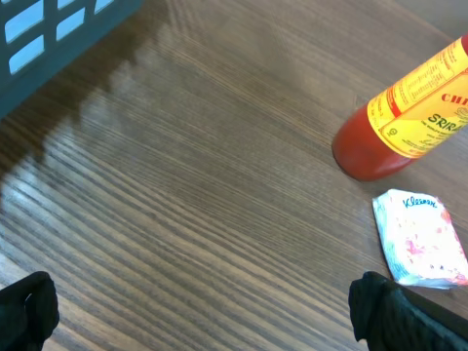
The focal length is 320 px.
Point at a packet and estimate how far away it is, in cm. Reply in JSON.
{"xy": [423, 250], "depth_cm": 23.6}
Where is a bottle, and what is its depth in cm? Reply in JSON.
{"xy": [451, 89], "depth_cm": 19.8}
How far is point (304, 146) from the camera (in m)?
0.282
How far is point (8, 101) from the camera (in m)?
0.194
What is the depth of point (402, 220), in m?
0.248
